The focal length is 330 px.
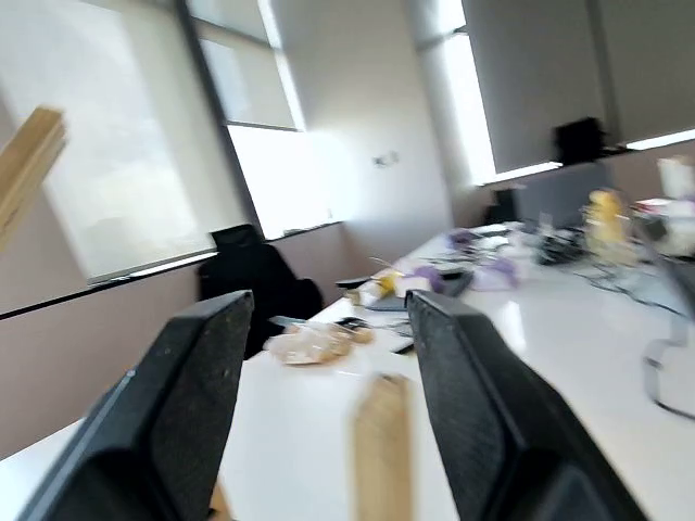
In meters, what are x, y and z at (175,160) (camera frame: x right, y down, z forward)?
(-0.838, -0.619, 1.710)

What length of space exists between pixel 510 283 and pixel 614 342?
0.361 m

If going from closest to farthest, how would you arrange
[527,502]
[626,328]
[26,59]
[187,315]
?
[527,502] → [187,315] → [626,328] → [26,59]

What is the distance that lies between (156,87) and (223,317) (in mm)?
2074

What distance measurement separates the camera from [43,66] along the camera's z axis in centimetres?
129.0

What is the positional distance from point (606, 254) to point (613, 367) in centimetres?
53.8

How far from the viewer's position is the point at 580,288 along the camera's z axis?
0.771 m

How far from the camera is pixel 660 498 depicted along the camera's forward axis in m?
0.284

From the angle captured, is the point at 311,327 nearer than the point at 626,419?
No

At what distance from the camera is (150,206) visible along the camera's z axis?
5.203ft

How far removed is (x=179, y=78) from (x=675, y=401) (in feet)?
7.352

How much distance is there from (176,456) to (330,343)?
26.22 inches

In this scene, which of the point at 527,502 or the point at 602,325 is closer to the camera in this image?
the point at 527,502

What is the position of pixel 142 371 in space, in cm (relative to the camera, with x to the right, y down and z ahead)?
(-3.7, 1.7, 6.2)

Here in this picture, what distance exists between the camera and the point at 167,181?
1665 millimetres

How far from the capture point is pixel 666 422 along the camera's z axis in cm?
35.8

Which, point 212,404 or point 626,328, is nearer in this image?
point 212,404

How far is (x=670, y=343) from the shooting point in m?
0.491

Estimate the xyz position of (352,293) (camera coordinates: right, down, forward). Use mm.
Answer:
(44, 43, 1016)

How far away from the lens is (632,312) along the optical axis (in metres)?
0.609

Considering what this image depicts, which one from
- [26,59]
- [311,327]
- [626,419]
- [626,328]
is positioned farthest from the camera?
[26,59]

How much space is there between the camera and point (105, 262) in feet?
4.624

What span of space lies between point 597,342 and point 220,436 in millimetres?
653
